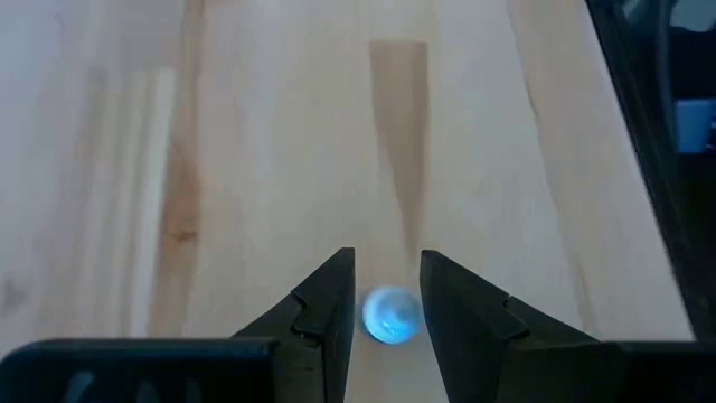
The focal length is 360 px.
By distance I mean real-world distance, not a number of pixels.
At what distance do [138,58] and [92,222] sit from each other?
0.082 m

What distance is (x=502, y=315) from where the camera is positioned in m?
0.067

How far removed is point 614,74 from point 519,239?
11.9cm

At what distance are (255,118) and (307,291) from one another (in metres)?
0.118

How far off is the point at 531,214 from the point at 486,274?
0.125 ft

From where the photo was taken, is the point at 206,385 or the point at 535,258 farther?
the point at 535,258

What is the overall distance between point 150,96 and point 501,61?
0.590 ft

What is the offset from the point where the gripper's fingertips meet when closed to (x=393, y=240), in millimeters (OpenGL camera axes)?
(4, 4, -48)

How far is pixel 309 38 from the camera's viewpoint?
0.188 meters

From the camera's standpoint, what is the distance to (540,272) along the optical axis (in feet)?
0.525

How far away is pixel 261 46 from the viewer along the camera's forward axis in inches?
7.22

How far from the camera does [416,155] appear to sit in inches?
6.80

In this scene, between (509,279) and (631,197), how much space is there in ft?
0.263

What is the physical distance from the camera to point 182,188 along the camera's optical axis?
15.6 cm

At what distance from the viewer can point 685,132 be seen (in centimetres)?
19.0

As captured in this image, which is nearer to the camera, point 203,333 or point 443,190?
point 203,333

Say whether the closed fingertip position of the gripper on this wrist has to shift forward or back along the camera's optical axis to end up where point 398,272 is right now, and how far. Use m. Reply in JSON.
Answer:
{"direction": "forward", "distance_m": 0.044}

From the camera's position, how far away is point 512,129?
183 mm

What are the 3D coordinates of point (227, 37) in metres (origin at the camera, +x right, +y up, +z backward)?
(-0.067, 0.085, -0.183)

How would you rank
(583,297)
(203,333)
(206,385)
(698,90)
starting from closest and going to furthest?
(206,385) < (203,333) < (583,297) < (698,90)

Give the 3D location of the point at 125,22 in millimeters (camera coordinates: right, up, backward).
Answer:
(-117, 91, -179)

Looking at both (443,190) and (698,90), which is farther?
(698,90)

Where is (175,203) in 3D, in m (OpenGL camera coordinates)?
(-0.079, 0.001, -0.153)

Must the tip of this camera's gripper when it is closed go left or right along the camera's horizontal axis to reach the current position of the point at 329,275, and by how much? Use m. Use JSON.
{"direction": "left", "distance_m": 0.017}

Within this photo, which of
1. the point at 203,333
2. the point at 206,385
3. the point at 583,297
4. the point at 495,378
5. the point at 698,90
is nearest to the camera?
the point at 206,385

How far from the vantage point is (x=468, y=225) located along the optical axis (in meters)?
0.164

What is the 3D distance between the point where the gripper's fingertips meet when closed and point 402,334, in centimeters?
2.2
